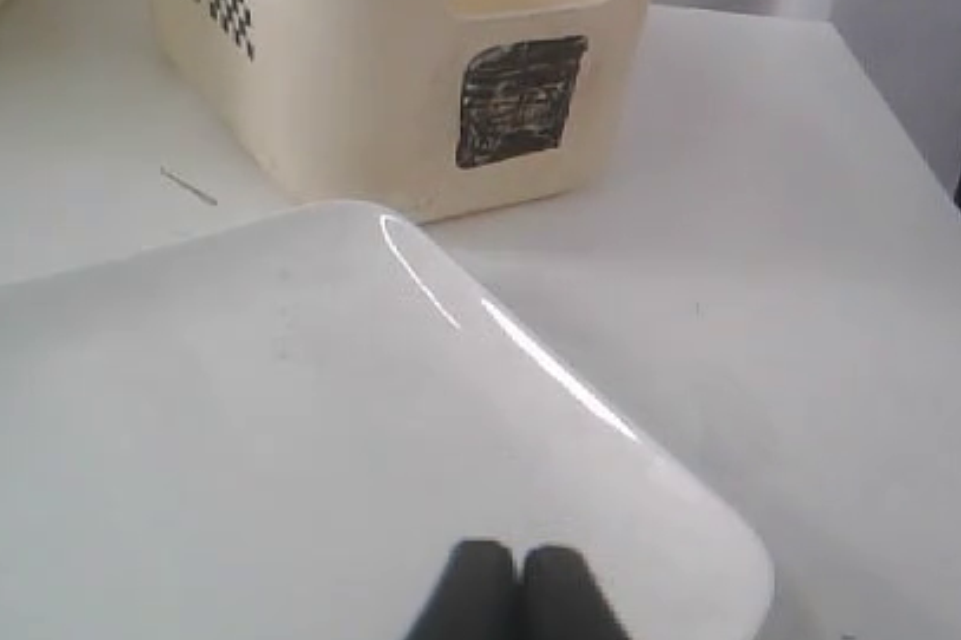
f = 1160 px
Right now, the white plate at pixel [239, 504] is 0.24 m from the gripper tips.
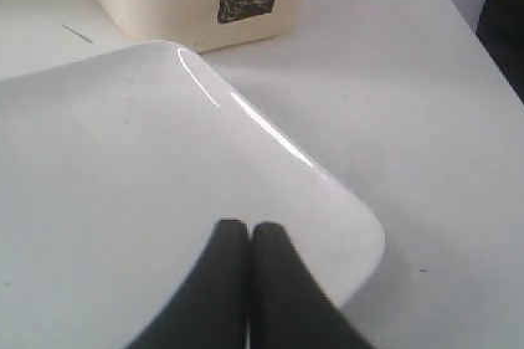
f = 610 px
Right now, the white plate at pixel [41, 198] is 0.25 m from the gripper tips.
